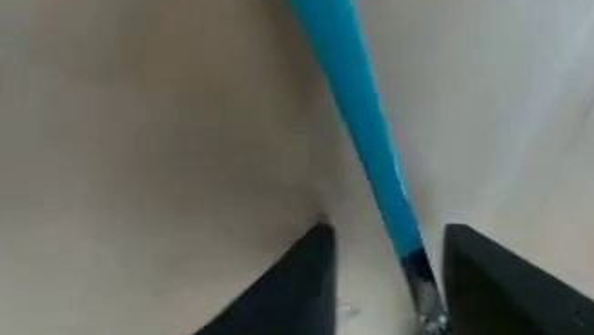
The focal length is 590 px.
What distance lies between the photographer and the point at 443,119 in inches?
3.86

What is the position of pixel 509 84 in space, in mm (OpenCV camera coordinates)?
(36, -14, 98)

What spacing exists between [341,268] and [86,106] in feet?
0.165

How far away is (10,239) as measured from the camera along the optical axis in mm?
92

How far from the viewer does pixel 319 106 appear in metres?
0.092

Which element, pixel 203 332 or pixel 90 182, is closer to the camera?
pixel 203 332

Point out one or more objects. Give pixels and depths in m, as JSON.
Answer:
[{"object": "teal-handled fork", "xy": [316, 13], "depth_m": 0.079}]

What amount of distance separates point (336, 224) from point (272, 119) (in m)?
0.023

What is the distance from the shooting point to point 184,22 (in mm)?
83

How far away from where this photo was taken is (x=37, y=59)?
8.1 cm

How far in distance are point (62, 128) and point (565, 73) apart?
81 millimetres

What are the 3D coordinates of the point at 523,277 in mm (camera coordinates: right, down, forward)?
(32, 15, 81)

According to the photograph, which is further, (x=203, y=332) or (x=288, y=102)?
(x=288, y=102)

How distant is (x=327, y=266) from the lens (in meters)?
0.088

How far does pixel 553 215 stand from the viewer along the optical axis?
0.369 feet

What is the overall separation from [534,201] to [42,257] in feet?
0.281

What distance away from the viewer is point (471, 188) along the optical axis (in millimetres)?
105
